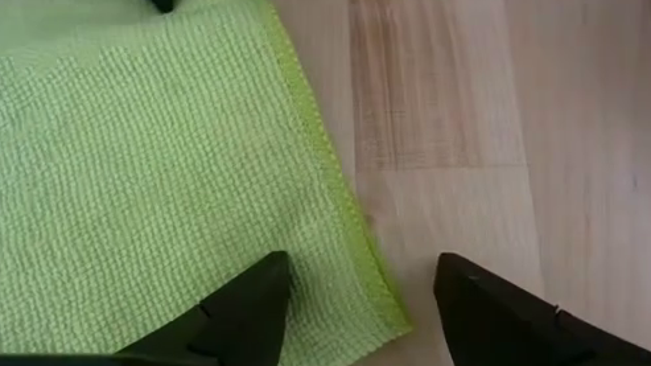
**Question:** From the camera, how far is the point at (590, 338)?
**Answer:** Roughly 62 mm from the viewpoint.

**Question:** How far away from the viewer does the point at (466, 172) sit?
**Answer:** The camera is 108 mm from the point at (466, 172).

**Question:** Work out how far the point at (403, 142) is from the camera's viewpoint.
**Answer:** I'd say 112 mm.

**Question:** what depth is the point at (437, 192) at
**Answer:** Somewhere near 107 mm.

